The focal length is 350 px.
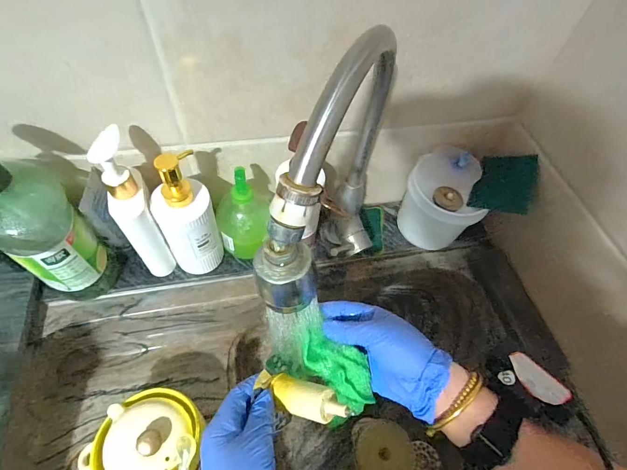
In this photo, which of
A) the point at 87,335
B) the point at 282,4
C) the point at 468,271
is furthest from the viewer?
the point at 468,271

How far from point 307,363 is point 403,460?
388mm

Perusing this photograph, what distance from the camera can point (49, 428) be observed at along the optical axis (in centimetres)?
48.9

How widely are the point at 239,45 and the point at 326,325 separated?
0.998ft

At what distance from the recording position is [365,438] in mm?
591

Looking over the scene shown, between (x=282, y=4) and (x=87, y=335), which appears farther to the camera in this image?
(x=87, y=335)

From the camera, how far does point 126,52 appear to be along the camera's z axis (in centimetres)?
36.1

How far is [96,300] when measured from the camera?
52.1 cm

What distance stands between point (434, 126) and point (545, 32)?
17.4 cm

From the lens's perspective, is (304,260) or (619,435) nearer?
(304,260)

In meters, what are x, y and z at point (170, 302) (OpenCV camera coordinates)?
(-0.229, 0.108, 0.563)

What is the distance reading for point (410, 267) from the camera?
1.998 feet

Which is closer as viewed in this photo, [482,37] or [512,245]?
[482,37]

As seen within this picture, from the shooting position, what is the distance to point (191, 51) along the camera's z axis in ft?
1.21

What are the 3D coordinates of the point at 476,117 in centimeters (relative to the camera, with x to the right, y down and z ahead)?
(25.6, -18.4, 55.4)

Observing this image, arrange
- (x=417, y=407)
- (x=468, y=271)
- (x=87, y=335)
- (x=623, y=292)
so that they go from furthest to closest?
(x=468, y=271) > (x=87, y=335) > (x=623, y=292) > (x=417, y=407)

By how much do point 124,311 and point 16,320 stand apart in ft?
0.43

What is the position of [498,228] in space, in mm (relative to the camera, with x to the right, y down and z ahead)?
(317, -12, 604)

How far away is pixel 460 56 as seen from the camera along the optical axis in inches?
17.18

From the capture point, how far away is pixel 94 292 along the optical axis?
51.8 centimetres

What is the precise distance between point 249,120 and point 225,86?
0.191 ft

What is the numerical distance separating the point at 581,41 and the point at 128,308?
2.357ft

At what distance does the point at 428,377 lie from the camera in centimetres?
29.2
